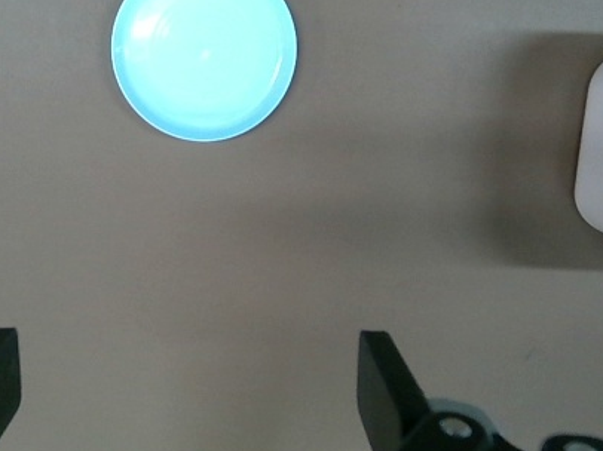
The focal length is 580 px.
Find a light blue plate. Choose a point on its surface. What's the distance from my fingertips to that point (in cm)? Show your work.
Where the fingertips would meet: pixel (188, 363), depth ≈ 16.4 cm
Light blue plate: pixel (205, 31), depth ≈ 58.5 cm
Ahead = object depth − fingertip depth = 58.5 − 16.4 = 42.1 cm
Right of the fingertips ≈ -0.9 cm
Down from the fingertips ≈ -17.8 cm
Straight-line distance = √(ahead² + right² + down²) = √(42.1² + (-0.9)² + (-17.8)²) = 45.7 cm
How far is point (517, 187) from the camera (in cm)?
62.3
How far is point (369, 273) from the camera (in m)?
0.633
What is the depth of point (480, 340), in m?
0.647
